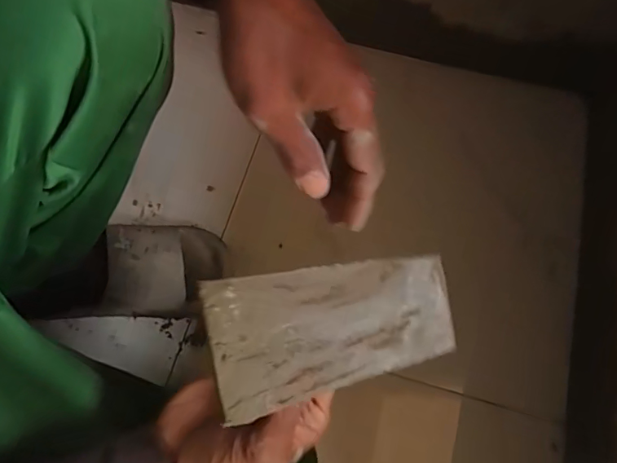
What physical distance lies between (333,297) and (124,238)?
38.1 cm

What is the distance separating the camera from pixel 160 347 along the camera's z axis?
23.02 inches

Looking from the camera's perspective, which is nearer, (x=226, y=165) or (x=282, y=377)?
(x=282, y=377)

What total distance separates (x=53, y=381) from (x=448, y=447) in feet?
1.51

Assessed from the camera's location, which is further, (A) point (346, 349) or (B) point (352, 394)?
(B) point (352, 394)

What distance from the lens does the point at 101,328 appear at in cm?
58.2

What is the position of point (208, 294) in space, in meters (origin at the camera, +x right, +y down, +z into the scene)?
(-0.055, 0.035, 0.261)

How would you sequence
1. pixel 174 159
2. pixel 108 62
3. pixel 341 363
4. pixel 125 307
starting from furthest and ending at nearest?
1. pixel 174 159
2. pixel 125 307
3. pixel 341 363
4. pixel 108 62

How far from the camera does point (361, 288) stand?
287 millimetres

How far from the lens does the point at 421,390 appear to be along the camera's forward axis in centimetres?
61.3

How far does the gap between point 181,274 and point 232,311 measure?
0.33 meters

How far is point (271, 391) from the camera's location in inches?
10.41

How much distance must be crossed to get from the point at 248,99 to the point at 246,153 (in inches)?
16.63

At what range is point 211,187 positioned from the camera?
67.7cm

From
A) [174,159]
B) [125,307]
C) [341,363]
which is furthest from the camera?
[174,159]

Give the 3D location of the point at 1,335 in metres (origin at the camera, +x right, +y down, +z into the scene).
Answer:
(-0.239, 0.081, 0.366)

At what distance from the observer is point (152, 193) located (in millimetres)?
668

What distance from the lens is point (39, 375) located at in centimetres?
38.0

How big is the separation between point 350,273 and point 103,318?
0.42 metres

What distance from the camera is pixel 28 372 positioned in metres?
0.38

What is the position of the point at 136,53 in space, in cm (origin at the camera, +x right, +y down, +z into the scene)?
(-9.6, -9.9, 26.3)

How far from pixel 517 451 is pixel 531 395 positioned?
7.0cm

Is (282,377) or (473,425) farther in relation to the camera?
(473,425)
